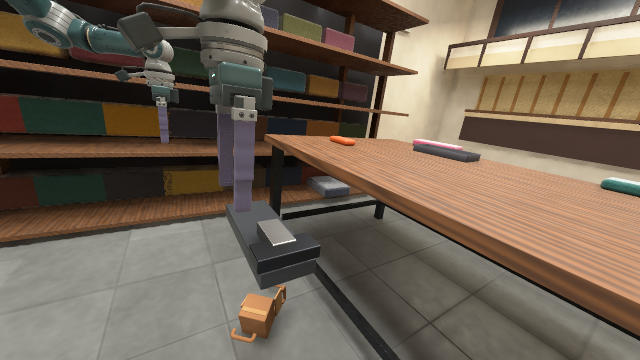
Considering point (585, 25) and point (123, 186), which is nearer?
point (123, 186)

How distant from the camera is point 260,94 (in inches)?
9.36

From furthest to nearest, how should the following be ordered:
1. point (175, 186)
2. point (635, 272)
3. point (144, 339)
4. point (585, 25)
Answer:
point (585, 25), point (175, 186), point (144, 339), point (635, 272)

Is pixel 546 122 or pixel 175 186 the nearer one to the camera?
pixel 175 186

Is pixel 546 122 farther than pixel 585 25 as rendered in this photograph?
Yes

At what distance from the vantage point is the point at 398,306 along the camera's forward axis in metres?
1.41

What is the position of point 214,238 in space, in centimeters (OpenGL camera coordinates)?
(-85.4, -47.3, -187.0)

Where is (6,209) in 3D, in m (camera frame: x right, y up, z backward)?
(-2.385, -0.224, -1.758)

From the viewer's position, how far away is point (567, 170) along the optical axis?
356.7 centimetres

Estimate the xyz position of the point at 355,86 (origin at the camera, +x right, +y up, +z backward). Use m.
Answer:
(0.470, 1.239, -3.062)

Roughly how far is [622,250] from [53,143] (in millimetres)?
2896

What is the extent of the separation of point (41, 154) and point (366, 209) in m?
2.72

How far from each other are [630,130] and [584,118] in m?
0.46

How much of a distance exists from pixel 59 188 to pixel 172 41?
1603 mm

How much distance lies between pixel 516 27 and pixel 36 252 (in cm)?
645.0

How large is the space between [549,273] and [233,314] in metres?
1.31

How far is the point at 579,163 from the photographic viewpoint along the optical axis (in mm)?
3457

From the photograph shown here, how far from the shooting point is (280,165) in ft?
5.64

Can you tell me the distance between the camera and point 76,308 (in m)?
1.17

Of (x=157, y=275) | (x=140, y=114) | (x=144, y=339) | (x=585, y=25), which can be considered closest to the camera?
(x=144, y=339)

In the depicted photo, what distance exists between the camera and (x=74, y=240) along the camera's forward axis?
165.6cm

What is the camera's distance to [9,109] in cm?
161.2

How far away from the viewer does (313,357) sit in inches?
42.02
